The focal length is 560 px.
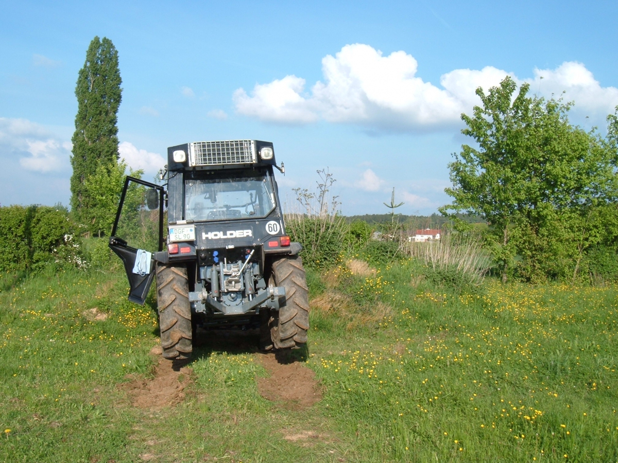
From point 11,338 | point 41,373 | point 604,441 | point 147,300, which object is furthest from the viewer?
point 147,300

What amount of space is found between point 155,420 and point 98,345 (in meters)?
3.31

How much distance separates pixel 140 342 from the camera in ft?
29.3

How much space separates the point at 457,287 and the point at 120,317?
706 cm

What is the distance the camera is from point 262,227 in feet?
24.1

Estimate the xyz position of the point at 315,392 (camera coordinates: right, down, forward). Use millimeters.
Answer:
(81, 1876, 6516)

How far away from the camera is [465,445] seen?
475cm

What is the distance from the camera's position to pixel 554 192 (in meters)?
17.2

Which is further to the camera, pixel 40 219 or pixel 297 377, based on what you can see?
pixel 40 219

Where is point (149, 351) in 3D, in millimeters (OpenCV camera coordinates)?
(-2393, 1792, 8391)

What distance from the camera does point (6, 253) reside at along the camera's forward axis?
42.3 feet

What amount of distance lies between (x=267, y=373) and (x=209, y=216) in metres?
2.21

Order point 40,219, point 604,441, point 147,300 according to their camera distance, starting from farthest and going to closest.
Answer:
1. point 40,219
2. point 147,300
3. point 604,441

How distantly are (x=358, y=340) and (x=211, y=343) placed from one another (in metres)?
2.40

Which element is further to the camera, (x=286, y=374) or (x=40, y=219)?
(x=40, y=219)

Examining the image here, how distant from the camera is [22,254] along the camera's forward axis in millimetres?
13047

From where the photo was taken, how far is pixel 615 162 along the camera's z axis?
1906 cm

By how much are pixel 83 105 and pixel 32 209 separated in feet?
84.8

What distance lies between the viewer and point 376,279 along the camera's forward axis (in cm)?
1170

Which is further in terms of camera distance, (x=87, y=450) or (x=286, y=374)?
(x=286, y=374)

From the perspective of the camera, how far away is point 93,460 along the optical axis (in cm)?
464

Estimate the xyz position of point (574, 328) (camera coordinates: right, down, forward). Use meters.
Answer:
(4.64, 1.71, 9.80)

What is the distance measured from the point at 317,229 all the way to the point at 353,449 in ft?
27.3
